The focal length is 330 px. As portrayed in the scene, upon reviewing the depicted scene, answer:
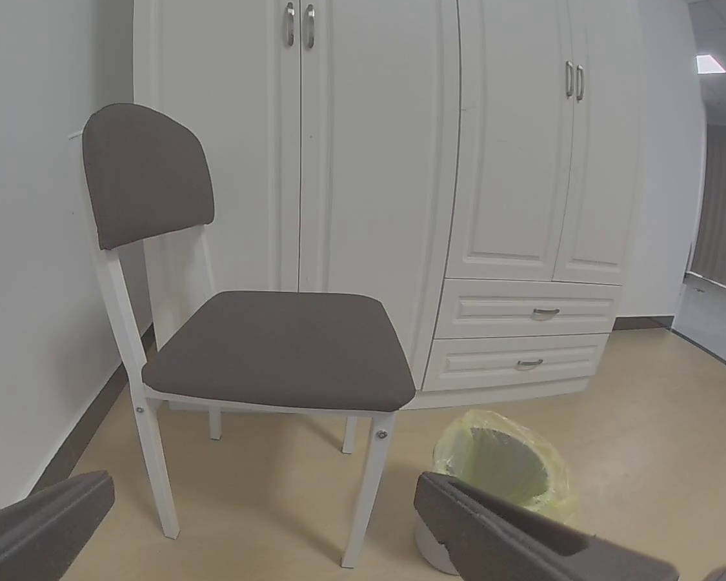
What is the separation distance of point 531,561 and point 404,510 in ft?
2.64

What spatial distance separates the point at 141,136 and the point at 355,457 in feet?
2.87

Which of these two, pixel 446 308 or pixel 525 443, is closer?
pixel 525 443

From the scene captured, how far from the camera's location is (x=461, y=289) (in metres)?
0.97

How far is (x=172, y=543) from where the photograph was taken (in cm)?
49.0

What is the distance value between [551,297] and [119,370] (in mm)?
1451

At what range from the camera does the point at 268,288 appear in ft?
2.72

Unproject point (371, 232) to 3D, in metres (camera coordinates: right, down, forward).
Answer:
(0.023, -0.146, 0.855)

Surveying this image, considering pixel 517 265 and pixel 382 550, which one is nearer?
pixel 382 550

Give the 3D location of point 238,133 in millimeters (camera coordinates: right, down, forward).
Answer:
(-267, -369, 698)

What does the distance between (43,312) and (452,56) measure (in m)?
1.17

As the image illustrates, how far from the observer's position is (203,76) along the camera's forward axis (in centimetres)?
63.4

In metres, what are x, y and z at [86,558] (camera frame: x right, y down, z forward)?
(-0.503, 0.539, 0.381)

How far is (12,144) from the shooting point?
40.8cm

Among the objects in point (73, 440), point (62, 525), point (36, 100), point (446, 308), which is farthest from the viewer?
point (446, 308)

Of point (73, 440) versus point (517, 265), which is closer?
point (73, 440)

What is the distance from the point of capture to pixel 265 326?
549 mm

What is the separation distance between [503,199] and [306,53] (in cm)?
62.4

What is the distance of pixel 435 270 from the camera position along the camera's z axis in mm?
934

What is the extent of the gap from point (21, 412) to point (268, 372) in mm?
576

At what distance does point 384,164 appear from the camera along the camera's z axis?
2.662 ft

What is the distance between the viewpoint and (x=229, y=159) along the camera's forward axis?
709 mm

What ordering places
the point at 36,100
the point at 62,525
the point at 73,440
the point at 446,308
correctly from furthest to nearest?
the point at 446,308 > the point at 73,440 > the point at 36,100 > the point at 62,525
